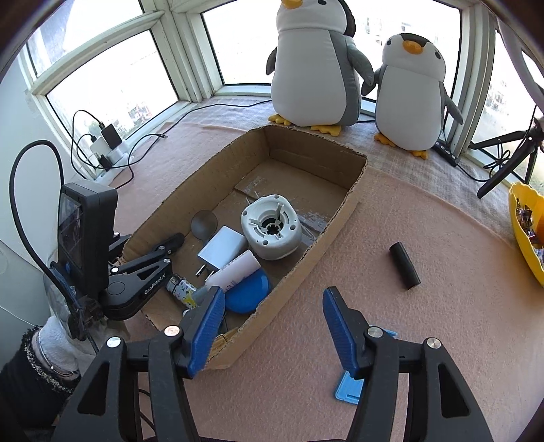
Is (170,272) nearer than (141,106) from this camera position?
Yes

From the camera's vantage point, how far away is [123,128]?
17.41 inches

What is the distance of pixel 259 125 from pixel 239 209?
233 millimetres

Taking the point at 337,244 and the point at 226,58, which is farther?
the point at 226,58

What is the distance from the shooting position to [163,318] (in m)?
0.167

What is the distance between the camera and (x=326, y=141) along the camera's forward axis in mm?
227

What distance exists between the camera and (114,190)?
0.389ft

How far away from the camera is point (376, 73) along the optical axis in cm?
23.5

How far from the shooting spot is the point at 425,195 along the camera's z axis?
0.238 metres

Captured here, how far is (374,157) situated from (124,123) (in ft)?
2.147

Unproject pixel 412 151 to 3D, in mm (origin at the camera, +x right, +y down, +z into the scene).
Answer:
(244, -149, 286)

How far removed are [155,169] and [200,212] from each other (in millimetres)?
225

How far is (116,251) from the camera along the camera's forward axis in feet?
0.625

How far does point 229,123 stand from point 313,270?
1.261 feet

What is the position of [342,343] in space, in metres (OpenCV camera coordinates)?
(0.029, 0.045, 0.076)

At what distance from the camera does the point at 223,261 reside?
0.663 feet

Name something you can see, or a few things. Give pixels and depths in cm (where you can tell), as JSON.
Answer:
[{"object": "cardboard box", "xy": [343, 218]}, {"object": "black tube", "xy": [405, 265], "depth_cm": 18.7}]

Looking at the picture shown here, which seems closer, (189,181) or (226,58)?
(189,181)
